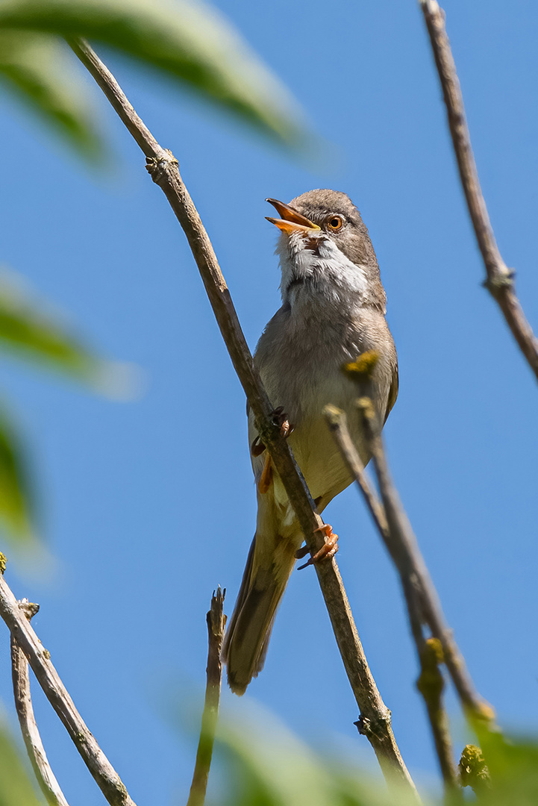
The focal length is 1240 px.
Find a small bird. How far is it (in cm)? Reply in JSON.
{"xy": [303, 391], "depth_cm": 34.1}
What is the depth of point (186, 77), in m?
0.146
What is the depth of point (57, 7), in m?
0.146
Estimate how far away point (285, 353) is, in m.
0.346
